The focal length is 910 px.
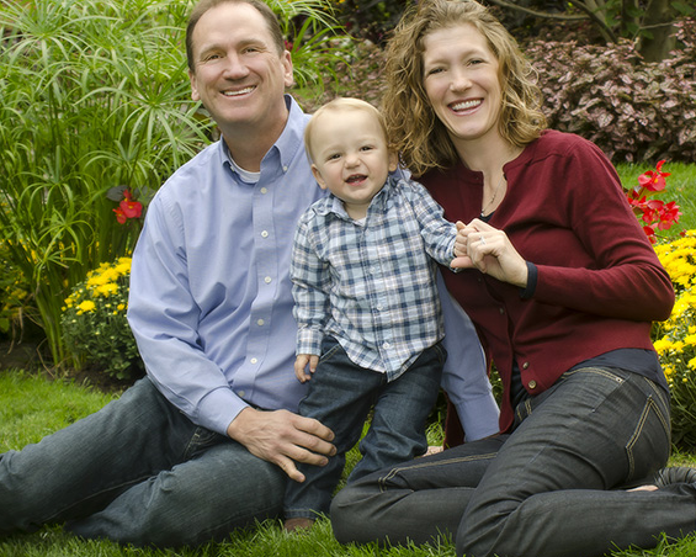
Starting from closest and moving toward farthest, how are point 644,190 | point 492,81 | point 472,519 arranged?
point 472,519 → point 492,81 → point 644,190

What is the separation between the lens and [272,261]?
285 centimetres

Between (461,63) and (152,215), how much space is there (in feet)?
3.65

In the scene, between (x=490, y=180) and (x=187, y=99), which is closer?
(x=490, y=180)

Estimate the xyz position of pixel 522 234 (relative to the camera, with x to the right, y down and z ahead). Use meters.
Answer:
(0.48, -0.12, 2.47)

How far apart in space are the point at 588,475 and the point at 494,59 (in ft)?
3.93

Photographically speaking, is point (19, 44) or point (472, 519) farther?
point (19, 44)

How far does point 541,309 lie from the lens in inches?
96.3

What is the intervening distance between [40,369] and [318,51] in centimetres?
241

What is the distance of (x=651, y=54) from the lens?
24.5ft

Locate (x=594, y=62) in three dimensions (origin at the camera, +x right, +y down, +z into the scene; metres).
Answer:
(1.83, -1.60, 6.68)

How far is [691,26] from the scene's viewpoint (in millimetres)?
7219

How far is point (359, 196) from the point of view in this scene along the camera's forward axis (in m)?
2.66

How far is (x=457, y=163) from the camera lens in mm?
2743

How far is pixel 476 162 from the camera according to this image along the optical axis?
8.80 feet

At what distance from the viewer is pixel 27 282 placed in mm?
4562

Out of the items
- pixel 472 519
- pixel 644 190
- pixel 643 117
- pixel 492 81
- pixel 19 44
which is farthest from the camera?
pixel 643 117

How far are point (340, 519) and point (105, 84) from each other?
111 inches

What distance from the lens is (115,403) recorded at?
2.78 m

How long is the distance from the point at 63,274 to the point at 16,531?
2036 mm

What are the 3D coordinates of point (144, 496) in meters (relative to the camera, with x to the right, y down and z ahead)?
(-0.57, 0.61, 2.60)

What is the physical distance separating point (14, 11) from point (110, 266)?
1.44 metres

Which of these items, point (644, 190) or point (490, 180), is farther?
point (644, 190)
